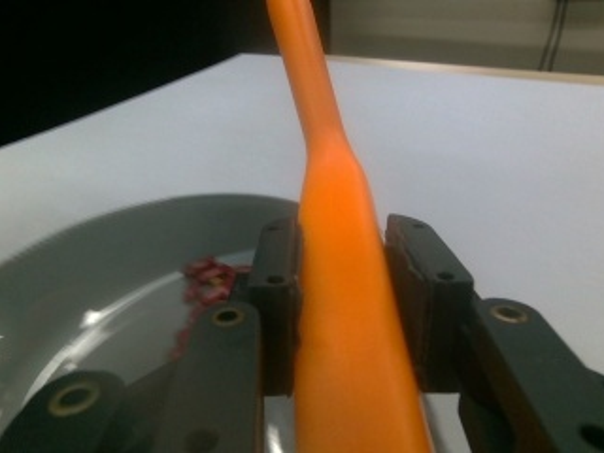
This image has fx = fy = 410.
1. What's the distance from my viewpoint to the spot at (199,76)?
19.5 inches
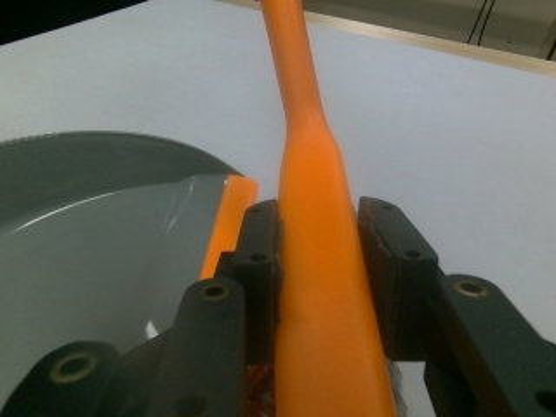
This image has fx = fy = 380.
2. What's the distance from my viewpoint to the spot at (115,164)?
8.2 inches
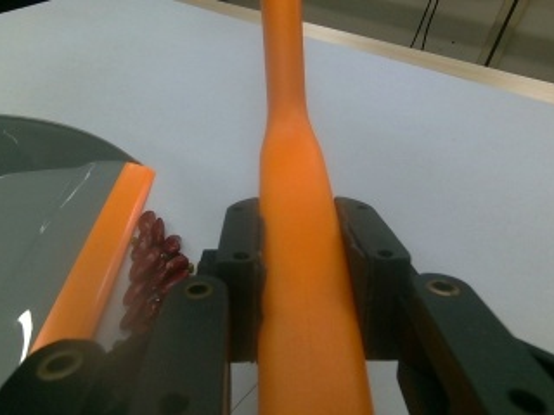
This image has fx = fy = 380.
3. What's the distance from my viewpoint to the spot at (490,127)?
10.9 inches
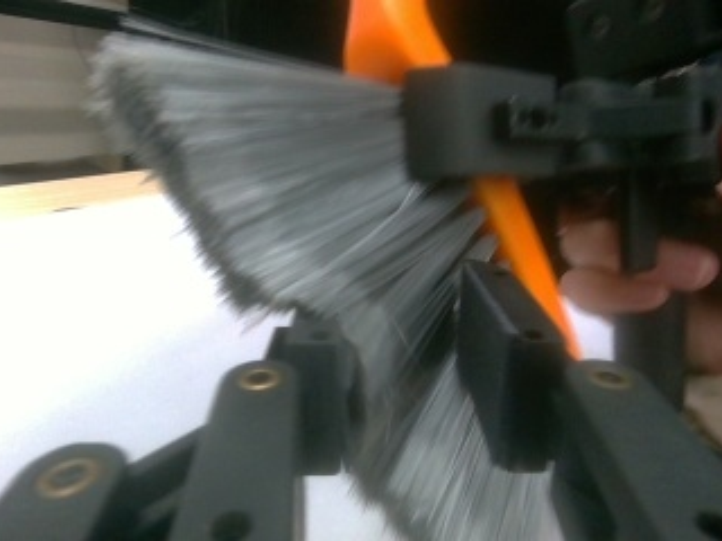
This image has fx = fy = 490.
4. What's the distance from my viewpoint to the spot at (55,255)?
12.7 inches
